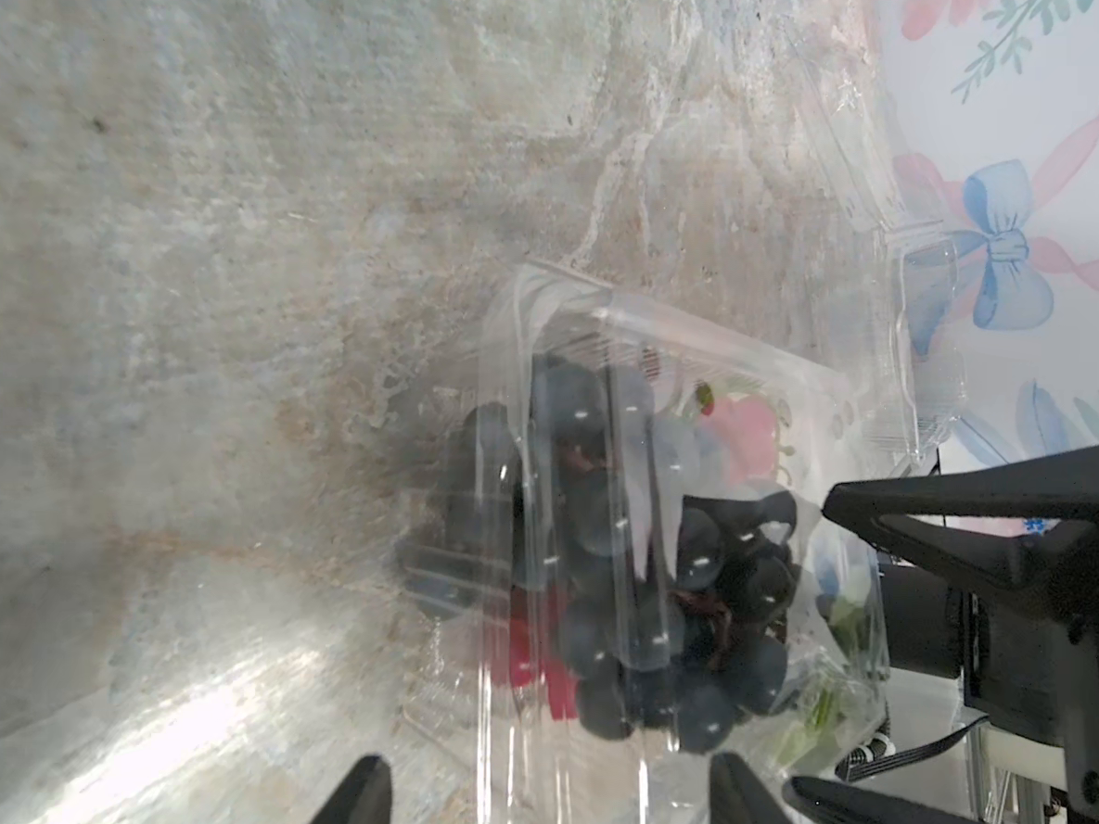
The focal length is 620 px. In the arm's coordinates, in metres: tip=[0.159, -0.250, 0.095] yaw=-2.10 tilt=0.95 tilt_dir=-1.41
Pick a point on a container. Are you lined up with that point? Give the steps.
Container: at (637, 582)
Where the gripper would land if lowered straight down: (301, 668)
Offset right in the image ≈ 0.037 m
Offset up in the image ≈ 0.023 m
Image right, in the arm's axes = (cos(yaw), sin(yaw)) = (cos(-2.10), sin(-2.10)) = (-0.505, -0.863)
Image up, in the arm's axes = (-sin(yaw), cos(yaw)) = (0.863, -0.505)
Move = offset right * image right + offset up * image up = 0.037 * (-0.505, -0.863) + 0.023 * (0.863, -0.505) = (0.001, -0.044) m
Target = tip + move = (0.159, -0.250) + (0.001, -0.044) = (0.160, -0.294) m
Distance to move = sqrt(0.001^2 + (-0.044)^2) = 0.044 m
Lined up (within 0.02 m)? 0.044 >= 0.02, so no
